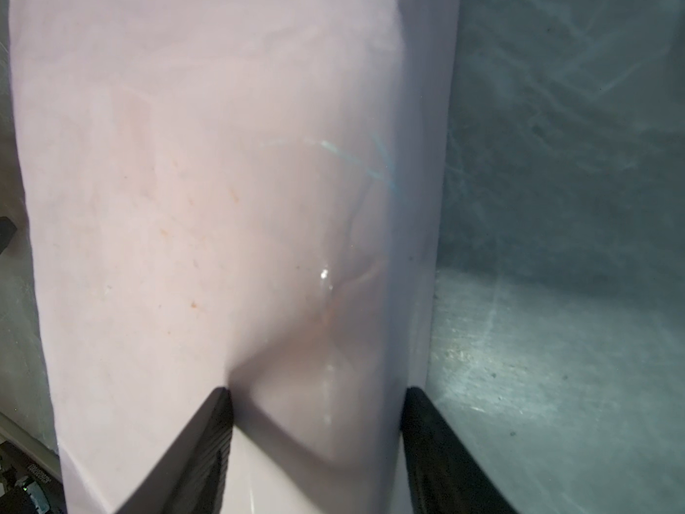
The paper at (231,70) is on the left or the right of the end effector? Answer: left
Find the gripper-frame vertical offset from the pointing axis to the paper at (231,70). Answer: 0.08 meters up
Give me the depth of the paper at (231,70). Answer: approx. 0.07 meters
